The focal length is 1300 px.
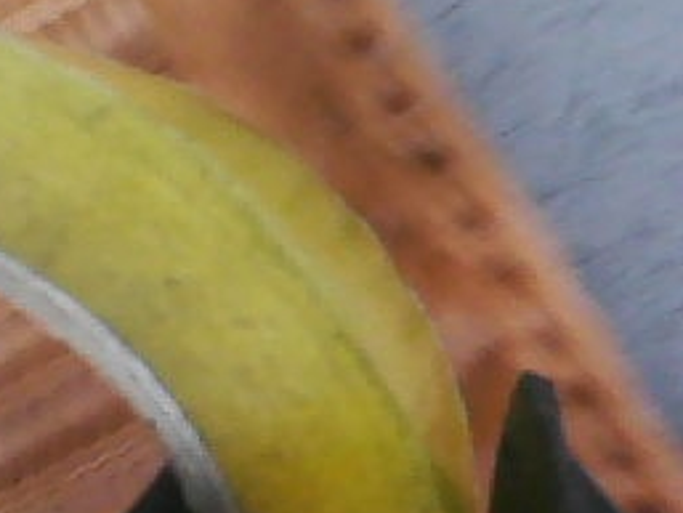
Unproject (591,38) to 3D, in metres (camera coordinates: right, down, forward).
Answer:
(0.053, -0.046, 0.274)

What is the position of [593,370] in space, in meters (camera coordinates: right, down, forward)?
(0.038, 0.017, 0.194)

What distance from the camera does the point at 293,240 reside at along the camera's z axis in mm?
103

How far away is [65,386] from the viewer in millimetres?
260

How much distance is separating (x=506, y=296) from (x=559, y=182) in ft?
0.249

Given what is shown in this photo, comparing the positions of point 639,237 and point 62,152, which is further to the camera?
point 639,237

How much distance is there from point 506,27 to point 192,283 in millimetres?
192

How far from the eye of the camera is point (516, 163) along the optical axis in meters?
0.270

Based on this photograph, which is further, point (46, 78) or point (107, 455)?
point (107, 455)

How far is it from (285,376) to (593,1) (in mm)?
196

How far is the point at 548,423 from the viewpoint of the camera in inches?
4.52

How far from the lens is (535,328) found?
0.196 metres

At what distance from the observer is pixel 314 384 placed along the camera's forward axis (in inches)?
3.89

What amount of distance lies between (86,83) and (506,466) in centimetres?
5.2

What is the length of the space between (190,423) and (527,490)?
0.031 metres

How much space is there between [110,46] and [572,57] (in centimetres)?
9.7

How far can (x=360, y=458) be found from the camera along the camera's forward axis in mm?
99

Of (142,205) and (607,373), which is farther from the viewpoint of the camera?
(607,373)

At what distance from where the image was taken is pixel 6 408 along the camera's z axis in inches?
10.27

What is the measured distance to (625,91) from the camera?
27.0 cm

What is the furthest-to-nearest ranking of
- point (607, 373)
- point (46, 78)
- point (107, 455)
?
1. point (107, 455)
2. point (607, 373)
3. point (46, 78)

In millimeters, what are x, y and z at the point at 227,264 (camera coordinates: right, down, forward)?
(-9, 1, 98)

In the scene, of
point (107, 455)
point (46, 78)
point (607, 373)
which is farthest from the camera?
point (107, 455)
